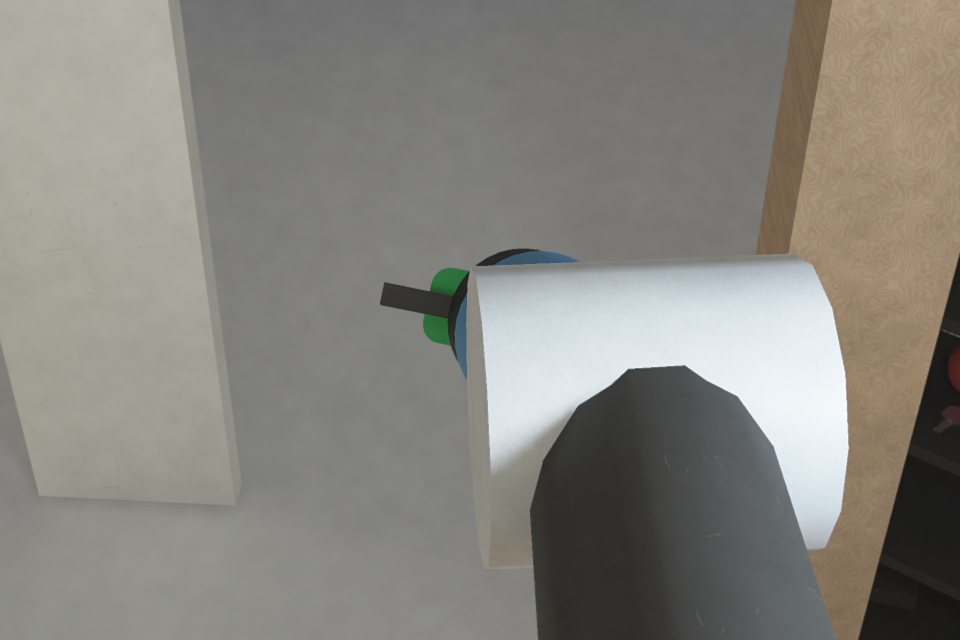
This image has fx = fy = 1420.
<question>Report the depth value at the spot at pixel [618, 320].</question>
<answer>around 38.5 centimetres</answer>
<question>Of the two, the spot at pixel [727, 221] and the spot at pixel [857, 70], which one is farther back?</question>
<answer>the spot at pixel [727, 221]</answer>
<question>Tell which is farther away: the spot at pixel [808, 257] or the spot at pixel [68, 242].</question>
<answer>the spot at pixel [68, 242]</answer>
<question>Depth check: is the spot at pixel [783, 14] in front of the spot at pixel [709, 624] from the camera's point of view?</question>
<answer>no</answer>
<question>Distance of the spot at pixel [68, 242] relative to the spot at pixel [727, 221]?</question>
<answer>around 125.5 centimetres</answer>
